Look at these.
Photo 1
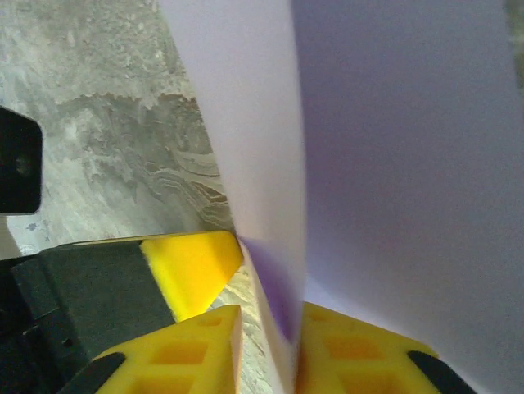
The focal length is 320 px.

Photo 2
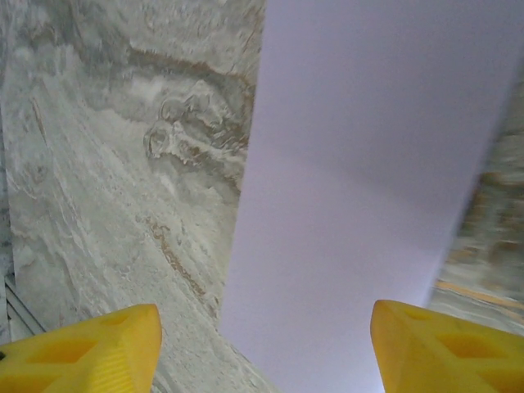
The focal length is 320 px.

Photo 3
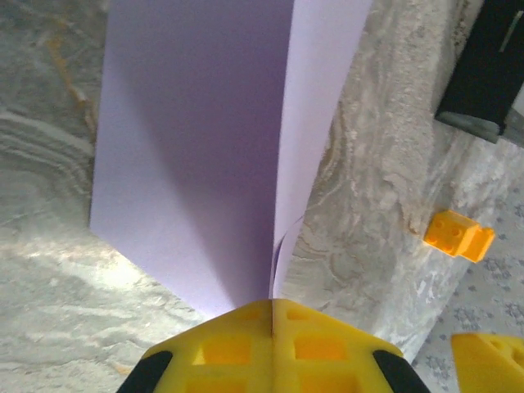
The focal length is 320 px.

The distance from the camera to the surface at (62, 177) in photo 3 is 8.6 centimetres.
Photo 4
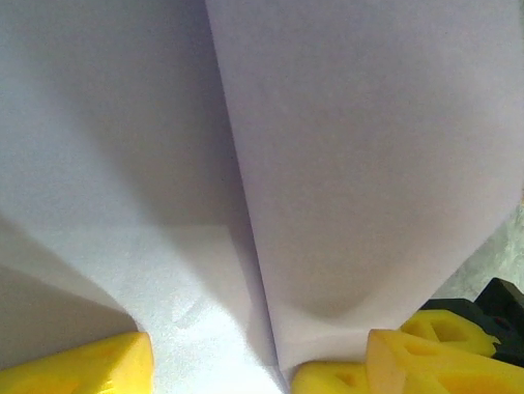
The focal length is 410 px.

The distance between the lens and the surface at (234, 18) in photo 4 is 7.5 centimetres.
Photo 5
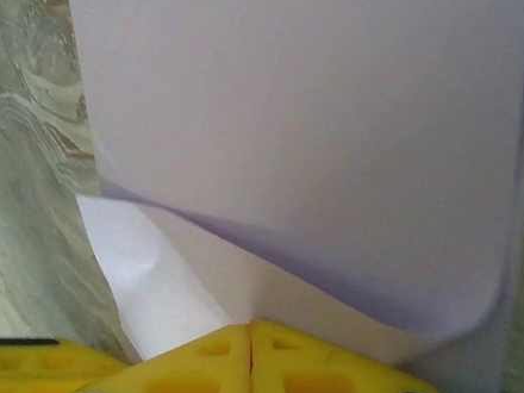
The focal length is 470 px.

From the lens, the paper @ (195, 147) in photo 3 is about 10.9 centimetres away.
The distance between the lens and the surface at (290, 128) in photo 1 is 10.0 centimetres.
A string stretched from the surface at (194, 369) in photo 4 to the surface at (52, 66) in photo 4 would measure 8.2 centimetres.
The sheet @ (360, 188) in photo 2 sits 13.5 centimetres from the camera.
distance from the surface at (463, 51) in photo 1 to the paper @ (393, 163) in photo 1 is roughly 2.7 centimetres
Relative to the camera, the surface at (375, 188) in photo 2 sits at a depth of 13.1 centimetres.
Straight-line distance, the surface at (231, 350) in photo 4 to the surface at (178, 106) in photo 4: 7.3 centimetres.
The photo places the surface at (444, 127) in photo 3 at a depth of 24.1 centimetres.
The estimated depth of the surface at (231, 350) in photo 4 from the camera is 11.6 centimetres.
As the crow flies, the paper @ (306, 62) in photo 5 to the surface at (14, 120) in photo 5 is 12.8 centimetres.
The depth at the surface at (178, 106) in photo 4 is 7.8 centimetres.
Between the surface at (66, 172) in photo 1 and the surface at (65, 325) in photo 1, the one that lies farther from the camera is the surface at (66, 172) in photo 1.
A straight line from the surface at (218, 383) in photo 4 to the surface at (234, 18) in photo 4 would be 9.7 centimetres long.
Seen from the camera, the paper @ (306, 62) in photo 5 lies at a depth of 7.1 centimetres.
